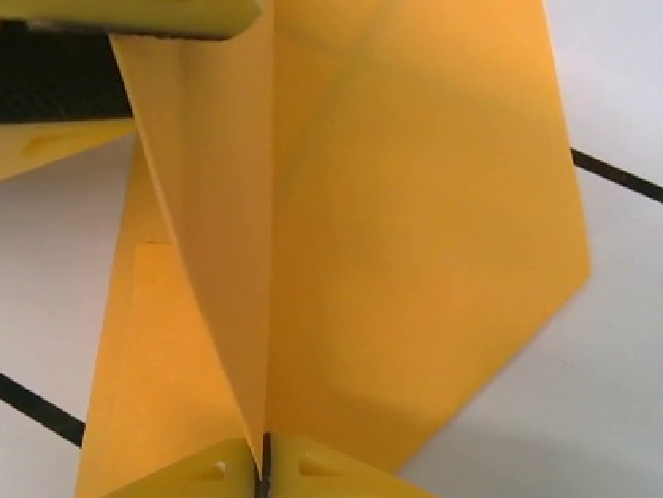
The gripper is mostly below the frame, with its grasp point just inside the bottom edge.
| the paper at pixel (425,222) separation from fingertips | 6 cm. |
